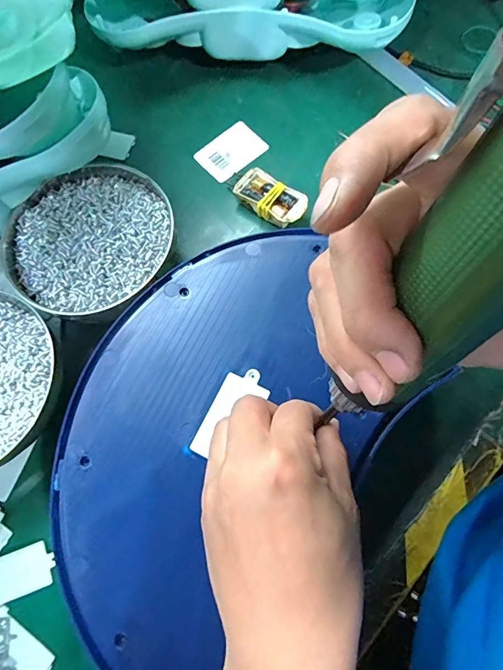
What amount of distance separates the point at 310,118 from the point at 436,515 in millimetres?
416

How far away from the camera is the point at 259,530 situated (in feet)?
0.531

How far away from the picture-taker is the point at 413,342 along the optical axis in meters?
0.123

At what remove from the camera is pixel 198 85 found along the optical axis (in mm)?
449

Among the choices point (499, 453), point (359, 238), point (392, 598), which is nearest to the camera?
point (359, 238)

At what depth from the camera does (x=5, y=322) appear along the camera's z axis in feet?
1.032

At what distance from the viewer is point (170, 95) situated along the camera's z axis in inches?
17.55

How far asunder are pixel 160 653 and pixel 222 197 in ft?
1.233

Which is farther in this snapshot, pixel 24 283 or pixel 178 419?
pixel 24 283

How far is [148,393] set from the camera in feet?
0.930

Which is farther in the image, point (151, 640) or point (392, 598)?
point (392, 598)

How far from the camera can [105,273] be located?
0.328 meters

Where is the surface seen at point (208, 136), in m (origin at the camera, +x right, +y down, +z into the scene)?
(-0.047, -0.219, 0.434)

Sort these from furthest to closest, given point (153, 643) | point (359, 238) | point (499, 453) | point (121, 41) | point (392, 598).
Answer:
point (121, 41)
point (499, 453)
point (392, 598)
point (153, 643)
point (359, 238)

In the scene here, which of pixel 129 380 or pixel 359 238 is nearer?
pixel 359 238

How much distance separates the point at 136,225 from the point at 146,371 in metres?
0.131

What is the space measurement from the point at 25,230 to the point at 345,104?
357 millimetres

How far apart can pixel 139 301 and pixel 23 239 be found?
124 mm

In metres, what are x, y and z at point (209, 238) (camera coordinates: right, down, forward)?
(-0.043, -0.098, 0.400)

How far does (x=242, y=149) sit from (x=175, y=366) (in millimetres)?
264

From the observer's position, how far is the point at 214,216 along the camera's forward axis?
1.329 ft

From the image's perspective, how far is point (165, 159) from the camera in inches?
16.78

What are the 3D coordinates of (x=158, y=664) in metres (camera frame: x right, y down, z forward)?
(-0.054, 0.192, 0.229)
